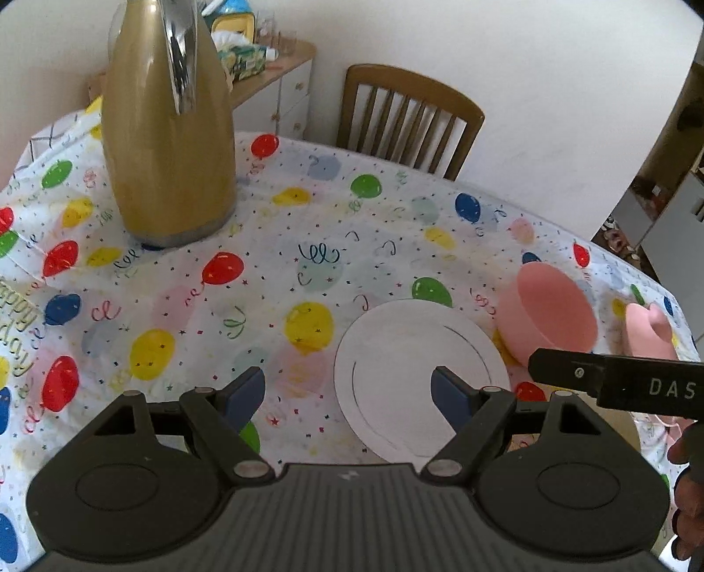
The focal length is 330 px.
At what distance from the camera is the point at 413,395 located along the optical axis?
25.5 cm

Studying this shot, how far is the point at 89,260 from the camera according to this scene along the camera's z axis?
0.258 metres

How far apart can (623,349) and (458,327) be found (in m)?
0.268

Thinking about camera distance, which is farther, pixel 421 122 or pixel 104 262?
pixel 421 122

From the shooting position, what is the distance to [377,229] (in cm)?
36.6

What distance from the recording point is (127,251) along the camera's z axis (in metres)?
0.282

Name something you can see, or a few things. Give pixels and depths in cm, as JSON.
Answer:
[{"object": "balloon-print tablecloth", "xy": [273, 273], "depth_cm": 30.2}, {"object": "white plate", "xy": [409, 370], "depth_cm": 26.9}, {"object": "gold thermos jug", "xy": [170, 128], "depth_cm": 22.5}]

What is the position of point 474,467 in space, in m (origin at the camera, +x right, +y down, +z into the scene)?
(0.027, 0.038, 0.061)

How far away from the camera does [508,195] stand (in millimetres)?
1125

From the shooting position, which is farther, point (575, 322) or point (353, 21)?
point (353, 21)

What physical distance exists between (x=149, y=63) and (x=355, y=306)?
0.904 ft

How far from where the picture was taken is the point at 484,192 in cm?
113.8

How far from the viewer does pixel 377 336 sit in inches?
11.12

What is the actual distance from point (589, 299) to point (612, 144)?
0.959m

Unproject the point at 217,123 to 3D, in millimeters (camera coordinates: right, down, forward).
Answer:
(-124, -161, 265)

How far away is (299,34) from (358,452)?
1.136 m

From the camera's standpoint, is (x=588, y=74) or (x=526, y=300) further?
(x=588, y=74)

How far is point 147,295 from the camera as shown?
257 millimetres
